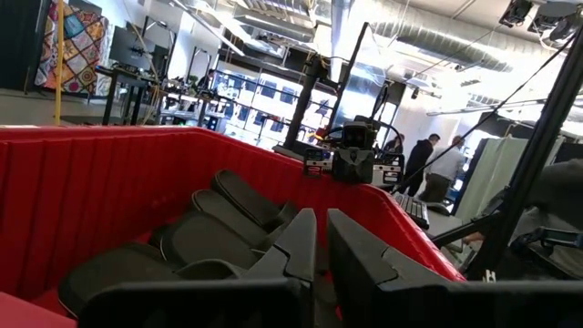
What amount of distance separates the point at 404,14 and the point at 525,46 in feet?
5.512

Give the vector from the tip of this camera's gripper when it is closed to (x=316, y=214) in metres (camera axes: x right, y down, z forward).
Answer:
(0.034, 0.075, 0.475)

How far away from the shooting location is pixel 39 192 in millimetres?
301

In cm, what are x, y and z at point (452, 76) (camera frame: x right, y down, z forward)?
(288.9, -164.3, 534.6)

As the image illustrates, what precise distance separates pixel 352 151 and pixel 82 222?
1.399 feet

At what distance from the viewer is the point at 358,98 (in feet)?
4.071

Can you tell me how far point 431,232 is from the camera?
0.960 m

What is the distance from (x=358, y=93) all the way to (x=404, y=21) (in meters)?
3.613

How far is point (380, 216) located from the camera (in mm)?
505

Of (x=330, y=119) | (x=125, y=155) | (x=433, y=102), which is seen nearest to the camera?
(x=125, y=155)

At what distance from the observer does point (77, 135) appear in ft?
1.099

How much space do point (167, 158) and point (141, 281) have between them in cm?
23.7

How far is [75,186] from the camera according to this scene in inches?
13.58

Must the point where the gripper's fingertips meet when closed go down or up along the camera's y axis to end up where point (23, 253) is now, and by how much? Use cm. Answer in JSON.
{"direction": "down", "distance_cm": 7.1}

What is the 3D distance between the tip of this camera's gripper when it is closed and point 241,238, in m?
0.292

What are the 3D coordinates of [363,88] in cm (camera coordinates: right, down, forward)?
(29.2, -33.1, 124.7)

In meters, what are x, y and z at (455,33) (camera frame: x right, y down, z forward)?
(2.251, -1.859, 4.062)

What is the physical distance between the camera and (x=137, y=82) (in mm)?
3936

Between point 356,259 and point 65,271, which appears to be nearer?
point 356,259

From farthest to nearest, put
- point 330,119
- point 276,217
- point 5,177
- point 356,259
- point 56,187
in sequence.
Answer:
1. point 330,119
2. point 276,217
3. point 56,187
4. point 5,177
5. point 356,259

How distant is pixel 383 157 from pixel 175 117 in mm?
4997

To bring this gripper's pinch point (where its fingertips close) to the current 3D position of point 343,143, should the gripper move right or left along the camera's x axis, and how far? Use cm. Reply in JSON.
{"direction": "right", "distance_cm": 8.7}

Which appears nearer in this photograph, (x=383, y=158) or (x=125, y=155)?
(x=125, y=155)

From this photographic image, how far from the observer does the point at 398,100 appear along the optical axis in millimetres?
5660

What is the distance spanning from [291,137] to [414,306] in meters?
1.253

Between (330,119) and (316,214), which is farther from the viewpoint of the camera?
(330,119)

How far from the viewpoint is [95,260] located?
14.53 inches
